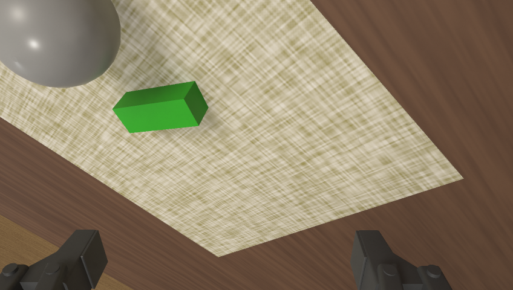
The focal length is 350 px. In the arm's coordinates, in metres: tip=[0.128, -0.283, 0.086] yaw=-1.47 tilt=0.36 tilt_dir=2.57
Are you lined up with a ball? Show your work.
Ball: at (58, 40)
Where the gripper would land: (280, 84)
Offset right in the image: about -0.099 m
Offset up in the image: about 0.051 m
Image right, in the arm's axes = (cos(yaw), sin(yaw)) = (cos(-1.47), sin(-1.47)) = (0.101, -0.995)
Image up, in the arm's axes = (-sin(yaw), cos(yaw)) = (0.995, 0.101)
Move = offset right * image right + offset up * image up = -0.099 * (0.101, -0.995) + 0.051 * (0.995, 0.101) = (0.041, 0.104) m
Target = tip + move = (0.128, -0.283) + (0.041, 0.104) = (0.169, -0.179) m
Distance to move = sqrt(0.041^2 + 0.104^2) = 0.112 m
Lined up (within 0.02 m)? 0.112 >= 0.02, so no
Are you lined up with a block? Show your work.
Block: at (161, 107)
Where the gripper would land: (280, 84)
Offset right in the image: about -0.077 m
Offset up in the image: about -0.016 m
Image right, in the arm's axes = (cos(yaw), sin(yaw)) = (cos(-1.47), sin(-1.47)) = (0.101, -0.995)
Image up, in the arm's axes = (-sin(yaw), cos(yaw)) = (0.995, 0.101)
Move = offset right * image right + offset up * image up = -0.077 * (0.101, -0.995) + (-0.016) * (0.995, 0.101) = (-0.024, 0.075) m
Target = tip + move = (0.128, -0.283) + (-0.024, 0.075) = (0.104, -0.208) m
Distance to move = sqrt((-0.024)^2 + 0.075^2) = 0.079 m
Lined up (within 0.02 m)? 0.079 >= 0.02, so no
